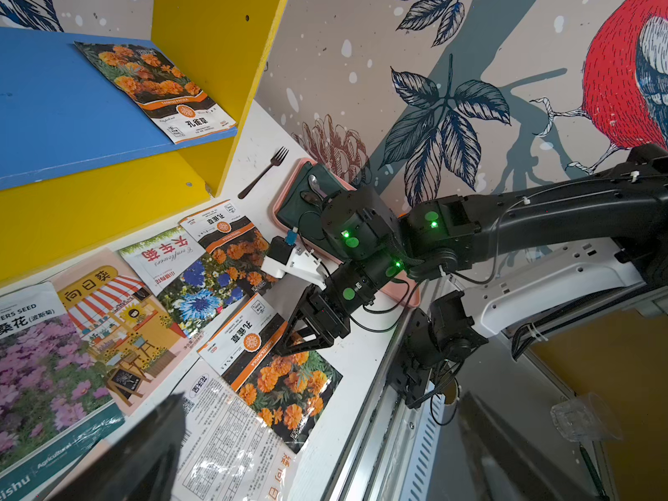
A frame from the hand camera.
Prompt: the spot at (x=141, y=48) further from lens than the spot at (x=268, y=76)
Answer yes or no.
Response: no

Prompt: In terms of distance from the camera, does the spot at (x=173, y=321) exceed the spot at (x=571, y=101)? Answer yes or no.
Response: no

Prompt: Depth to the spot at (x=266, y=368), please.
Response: 0.392 m

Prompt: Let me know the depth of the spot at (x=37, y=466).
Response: 0.236 m

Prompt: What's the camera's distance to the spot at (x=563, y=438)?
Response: 0.664 m

